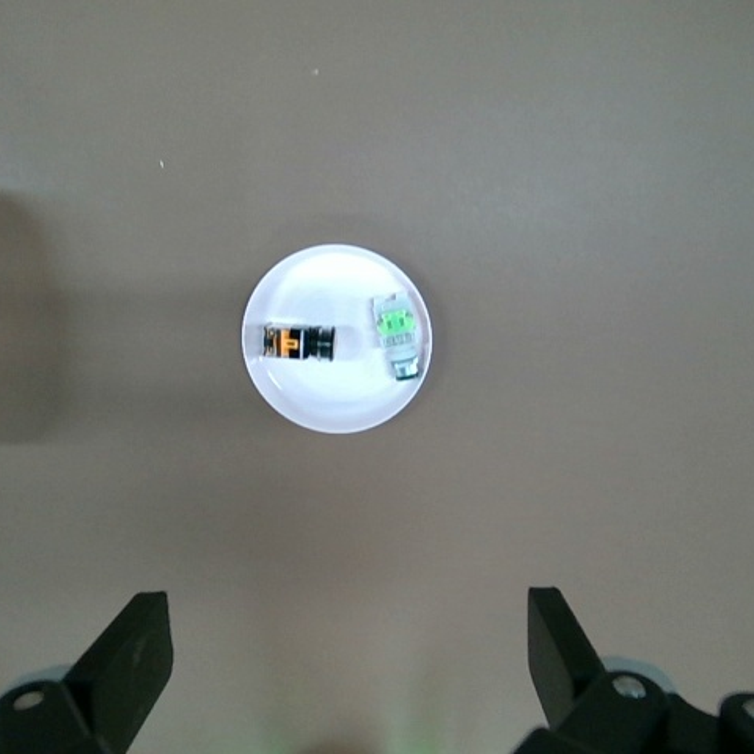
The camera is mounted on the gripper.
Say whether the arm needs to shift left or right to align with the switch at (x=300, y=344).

Left

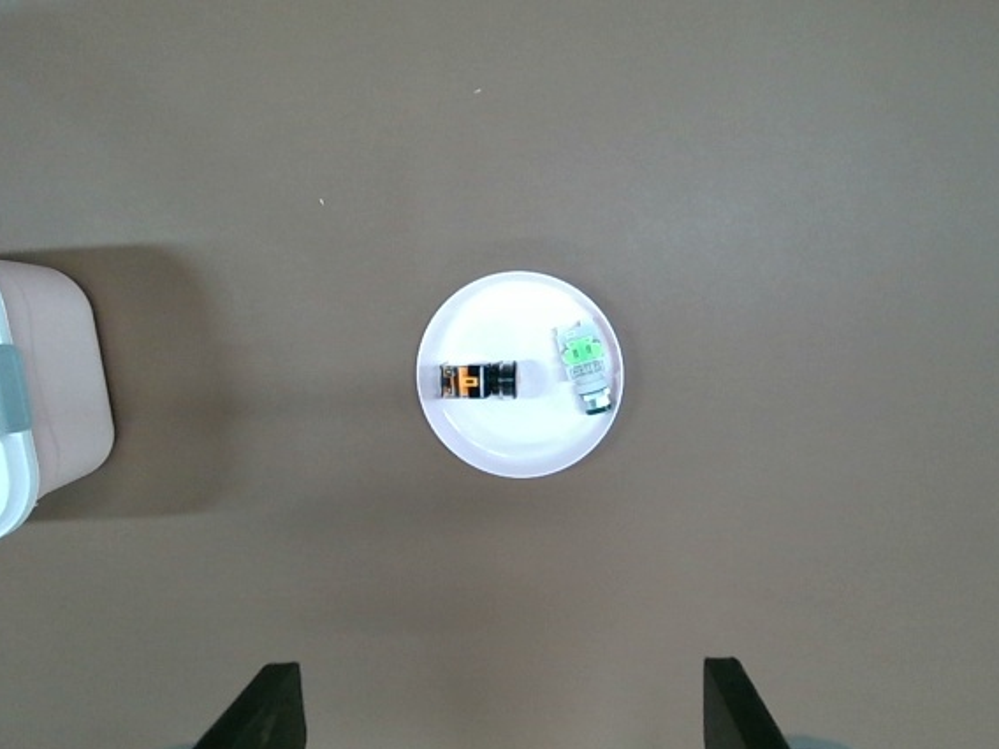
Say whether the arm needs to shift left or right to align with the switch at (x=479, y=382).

Left

